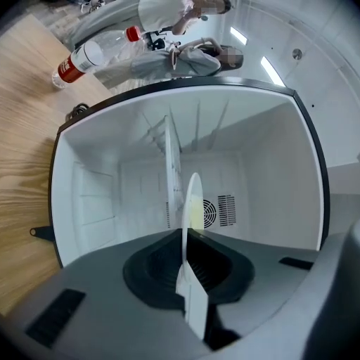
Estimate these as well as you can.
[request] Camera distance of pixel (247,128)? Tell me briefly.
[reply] 170 mm.
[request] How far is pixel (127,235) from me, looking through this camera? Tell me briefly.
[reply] 280 mm.
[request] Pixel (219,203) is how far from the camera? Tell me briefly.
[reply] 274 mm, roughly.
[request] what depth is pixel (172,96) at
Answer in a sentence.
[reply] It's about 110 mm away.
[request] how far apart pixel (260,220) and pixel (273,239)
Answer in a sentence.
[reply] I'd say 56 mm.
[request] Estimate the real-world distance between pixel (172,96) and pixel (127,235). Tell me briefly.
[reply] Somewhere around 351 mm.
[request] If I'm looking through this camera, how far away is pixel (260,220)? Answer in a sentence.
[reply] It's about 204 mm away.
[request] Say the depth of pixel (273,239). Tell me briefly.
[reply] 153 mm.
